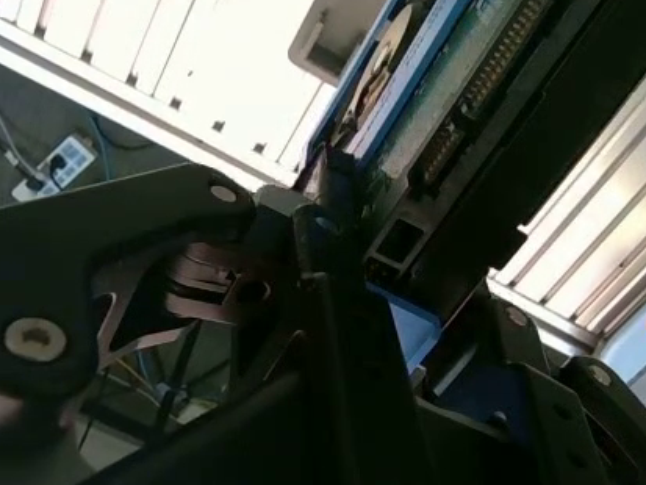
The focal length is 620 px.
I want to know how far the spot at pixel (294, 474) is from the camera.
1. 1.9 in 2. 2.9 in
2

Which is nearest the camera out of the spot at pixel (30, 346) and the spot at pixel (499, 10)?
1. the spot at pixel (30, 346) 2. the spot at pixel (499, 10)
1

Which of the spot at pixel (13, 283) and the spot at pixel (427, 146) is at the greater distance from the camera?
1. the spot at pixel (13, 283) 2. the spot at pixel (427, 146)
2

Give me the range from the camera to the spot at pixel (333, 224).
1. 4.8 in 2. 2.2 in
1

